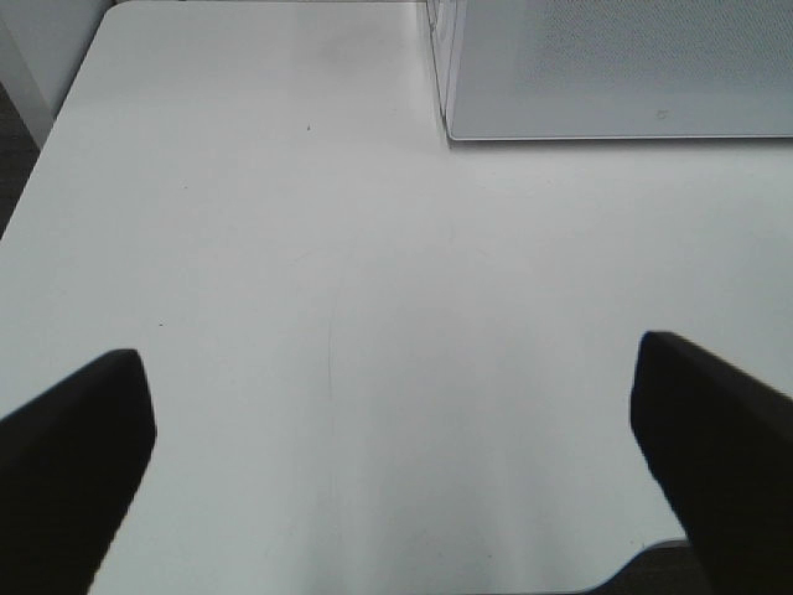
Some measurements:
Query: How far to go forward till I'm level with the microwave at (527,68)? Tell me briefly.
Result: Along the tool axis, the microwave at (527,68) sits beyond the tool tip by 404 mm.
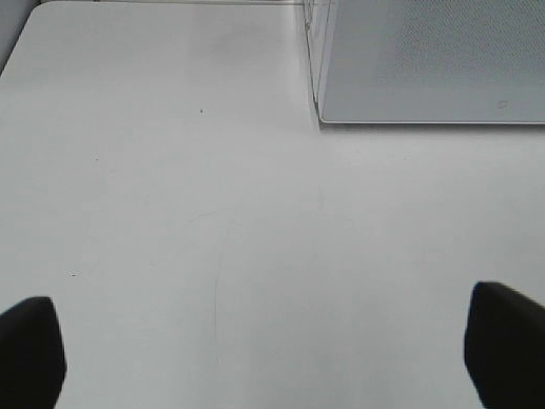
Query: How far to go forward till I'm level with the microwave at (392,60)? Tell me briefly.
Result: Along the tool axis, the microwave at (392,60) sits beyond the tool tip by 393 mm.
